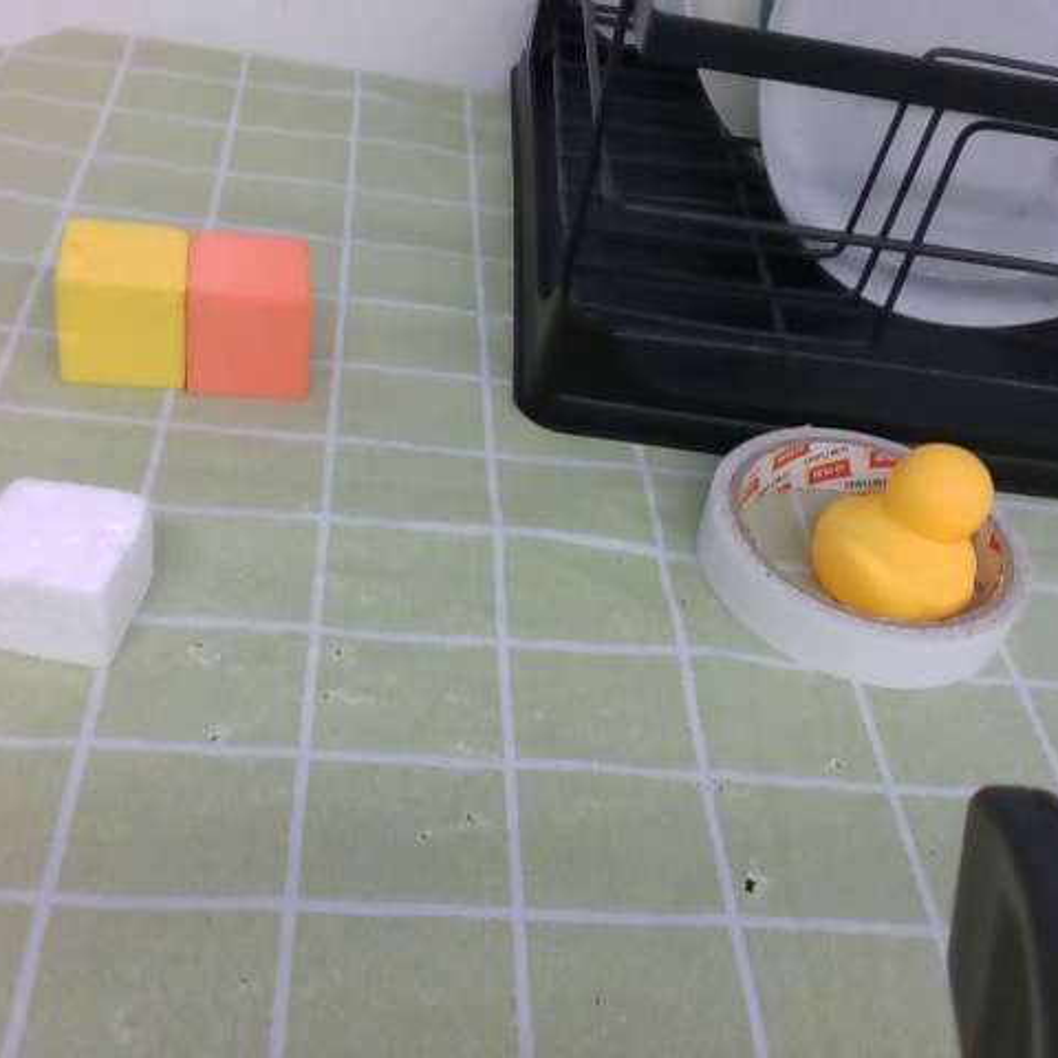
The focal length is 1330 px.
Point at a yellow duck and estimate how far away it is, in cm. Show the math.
Position in the image: (891, 552)
Endpoints: (881, 619), (918, 449)
Apparent size = √((918 - 881)² + (619 - 449)²) = 174 px
True size ≈ 5.2 cm
Distance from the camera = focal length · true size / apparent size = 1330 · 5.2 / 174 = 39.7 cm
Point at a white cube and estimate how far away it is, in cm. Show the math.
Position in the image: (58, 563)
Endpoints: (42, 658), (70, 486)
Apparent size = √((70 - 42)² + (658 - 486)²) = 174 px
True size ≈ 4.4 cm
Distance from the camera = focal length · true size / apparent size = 1330 · 4.4 / 174 = 33.6 cm
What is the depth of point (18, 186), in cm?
51.2
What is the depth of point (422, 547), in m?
0.393
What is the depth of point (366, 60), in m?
0.650
